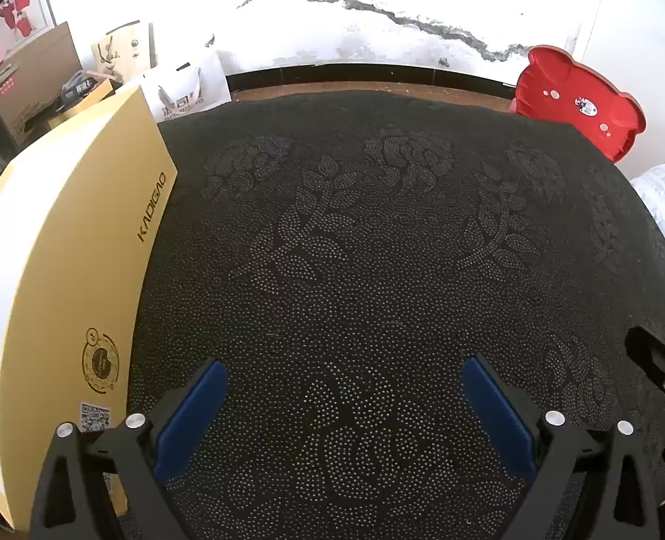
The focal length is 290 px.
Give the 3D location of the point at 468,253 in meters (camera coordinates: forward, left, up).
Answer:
(0.204, -0.103, 0.013)

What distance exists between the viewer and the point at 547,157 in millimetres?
278

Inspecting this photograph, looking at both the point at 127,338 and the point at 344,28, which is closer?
the point at 127,338

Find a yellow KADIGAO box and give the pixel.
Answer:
(80, 276)

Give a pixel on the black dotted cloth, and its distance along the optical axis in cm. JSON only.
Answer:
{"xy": [365, 262], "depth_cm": 20.1}

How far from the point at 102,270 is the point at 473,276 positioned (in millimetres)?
254

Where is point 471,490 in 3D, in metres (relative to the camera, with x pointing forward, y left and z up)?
(0.120, -0.081, -0.131)

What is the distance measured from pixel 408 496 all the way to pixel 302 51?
1588 mm

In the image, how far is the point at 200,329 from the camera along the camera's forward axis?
178 millimetres

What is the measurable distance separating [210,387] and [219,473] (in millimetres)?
85

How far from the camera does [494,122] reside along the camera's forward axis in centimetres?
31.1

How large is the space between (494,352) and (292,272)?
0.147 metres

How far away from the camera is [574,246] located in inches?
8.13

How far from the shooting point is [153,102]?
0.817 metres

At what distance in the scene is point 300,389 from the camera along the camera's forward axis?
0.519 ft

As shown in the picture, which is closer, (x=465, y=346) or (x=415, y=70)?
(x=465, y=346)

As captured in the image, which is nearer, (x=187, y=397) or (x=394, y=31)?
(x=187, y=397)

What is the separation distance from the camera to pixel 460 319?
177 millimetres

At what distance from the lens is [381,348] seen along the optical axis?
0.557 feet
